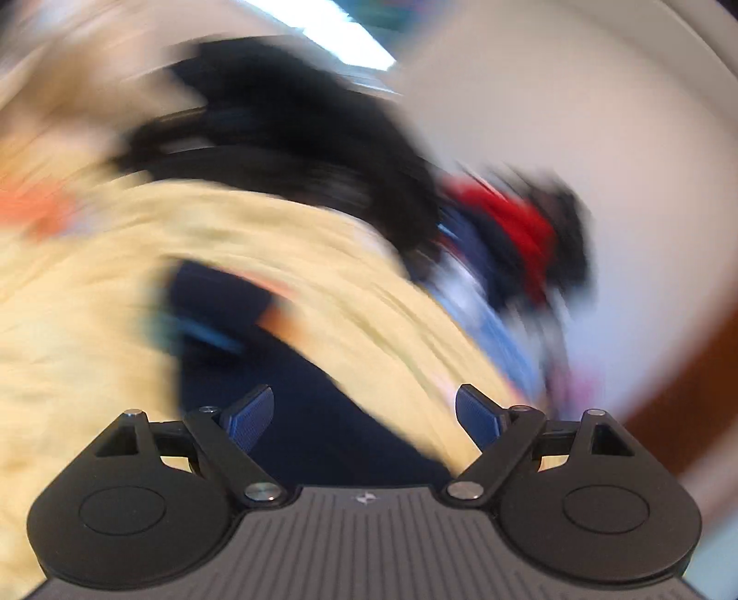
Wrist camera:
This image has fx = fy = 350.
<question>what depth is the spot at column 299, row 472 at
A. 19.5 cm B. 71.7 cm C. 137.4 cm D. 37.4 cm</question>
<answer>A</answer>
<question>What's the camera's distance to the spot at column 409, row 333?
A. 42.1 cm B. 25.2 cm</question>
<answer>A</answer>
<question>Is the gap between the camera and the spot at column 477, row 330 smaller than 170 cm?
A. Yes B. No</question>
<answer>A</answer>
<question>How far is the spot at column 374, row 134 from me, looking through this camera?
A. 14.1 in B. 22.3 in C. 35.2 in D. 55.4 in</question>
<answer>B</answer>
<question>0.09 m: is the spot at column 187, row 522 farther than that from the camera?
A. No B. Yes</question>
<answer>A</answer>
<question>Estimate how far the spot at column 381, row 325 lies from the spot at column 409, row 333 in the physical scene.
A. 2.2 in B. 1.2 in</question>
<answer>A</answer>
